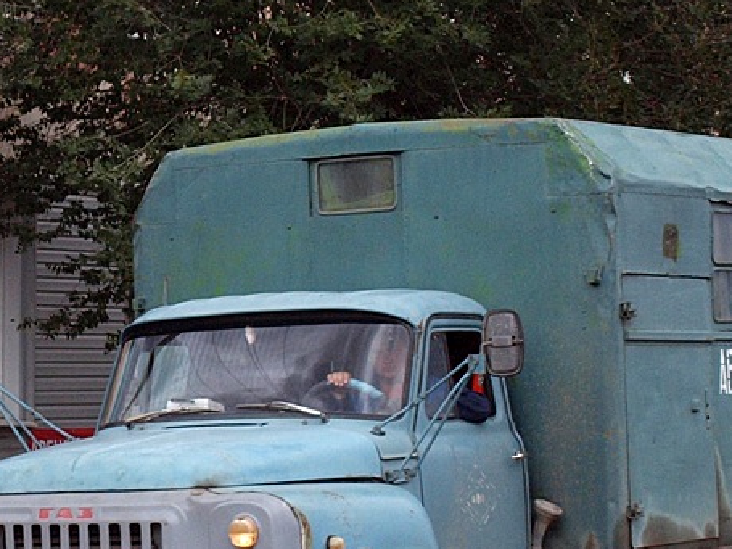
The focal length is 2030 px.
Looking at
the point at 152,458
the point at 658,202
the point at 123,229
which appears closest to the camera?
the point at 152,458

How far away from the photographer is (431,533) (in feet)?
27.0

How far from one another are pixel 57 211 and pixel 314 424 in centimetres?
1013

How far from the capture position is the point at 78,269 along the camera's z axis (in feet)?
55.2

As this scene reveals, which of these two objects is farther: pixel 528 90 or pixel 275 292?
pixel 528 90

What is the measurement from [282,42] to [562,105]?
2.16 metres

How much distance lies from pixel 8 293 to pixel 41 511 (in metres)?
10.4

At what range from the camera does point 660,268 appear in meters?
9.68

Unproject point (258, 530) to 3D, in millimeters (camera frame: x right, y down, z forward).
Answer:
(-395, 939, 7423)

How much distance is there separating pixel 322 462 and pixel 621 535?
5.99 ft

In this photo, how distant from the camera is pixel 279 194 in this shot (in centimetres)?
1013

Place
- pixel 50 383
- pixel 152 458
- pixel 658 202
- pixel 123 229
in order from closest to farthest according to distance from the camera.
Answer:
1. pixel 152 458
2. pixel 658 202
3. pixel 123 229
4. pixel 50 383

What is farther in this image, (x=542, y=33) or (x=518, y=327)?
(x=542, y=33)

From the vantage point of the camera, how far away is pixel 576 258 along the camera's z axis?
30.5 feet

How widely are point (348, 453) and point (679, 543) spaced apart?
2176mm

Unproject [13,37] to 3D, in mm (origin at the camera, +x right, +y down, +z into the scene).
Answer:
(-2456, -1648, 14184)

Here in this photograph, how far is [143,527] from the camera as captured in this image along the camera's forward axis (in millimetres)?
7639

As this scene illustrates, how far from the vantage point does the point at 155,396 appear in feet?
29.7

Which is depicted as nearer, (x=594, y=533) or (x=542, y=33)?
(x=594, y=533)

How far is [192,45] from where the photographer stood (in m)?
14.2

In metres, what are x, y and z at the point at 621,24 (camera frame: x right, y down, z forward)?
(1.91, -1.86, 15.28)

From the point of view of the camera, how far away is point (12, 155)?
672 inches

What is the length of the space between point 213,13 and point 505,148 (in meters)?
5.11
